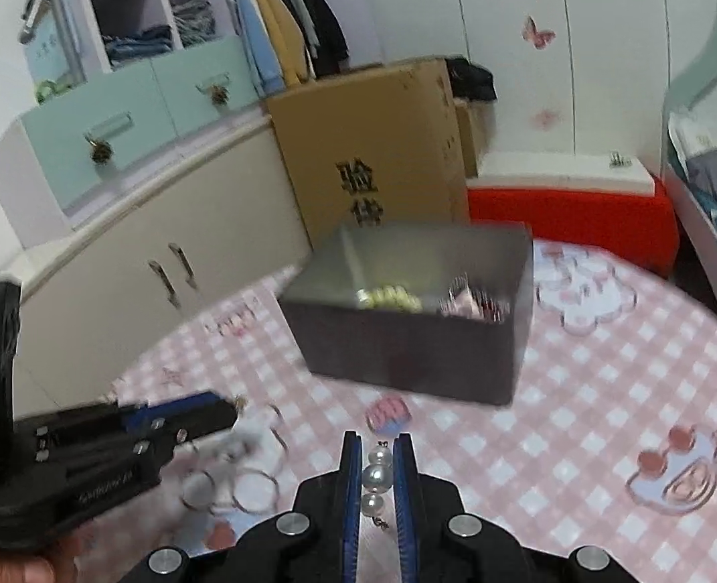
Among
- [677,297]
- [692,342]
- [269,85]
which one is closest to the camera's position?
[692,342]

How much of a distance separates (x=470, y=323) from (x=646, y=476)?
12.5 centimetres

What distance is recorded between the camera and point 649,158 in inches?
50.82

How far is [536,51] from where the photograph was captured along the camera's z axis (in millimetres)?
1267

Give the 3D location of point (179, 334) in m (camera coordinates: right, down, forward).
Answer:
(-0.174, 0.038, 0.375)

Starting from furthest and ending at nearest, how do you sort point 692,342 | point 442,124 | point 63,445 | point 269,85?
point 269,85, point 442,124, point 692,342, point 63,445

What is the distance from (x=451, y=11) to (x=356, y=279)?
4.855ft

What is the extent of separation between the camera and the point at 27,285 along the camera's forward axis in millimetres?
548

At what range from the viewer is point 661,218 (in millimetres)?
1106

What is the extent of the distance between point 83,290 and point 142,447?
0.673m

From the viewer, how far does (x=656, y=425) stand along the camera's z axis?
0.178m

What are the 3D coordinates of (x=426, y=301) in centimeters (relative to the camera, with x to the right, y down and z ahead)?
(5.2, 0.8, 31.5)

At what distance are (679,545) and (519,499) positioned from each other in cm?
9.0

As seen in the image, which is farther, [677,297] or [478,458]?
[677,297]

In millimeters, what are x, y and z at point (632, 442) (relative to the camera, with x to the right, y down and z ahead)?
(147, 77, 175)

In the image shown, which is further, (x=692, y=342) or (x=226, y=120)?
(x=226, y=120)

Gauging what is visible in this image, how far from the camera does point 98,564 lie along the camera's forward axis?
0.182 metres

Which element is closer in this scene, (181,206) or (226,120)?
(181,206)

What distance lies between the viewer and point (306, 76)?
48.80 inches

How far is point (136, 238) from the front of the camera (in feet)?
2.509

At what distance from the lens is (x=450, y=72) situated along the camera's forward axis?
3.926 ft

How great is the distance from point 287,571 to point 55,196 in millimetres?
903

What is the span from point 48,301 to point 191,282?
1.174ft
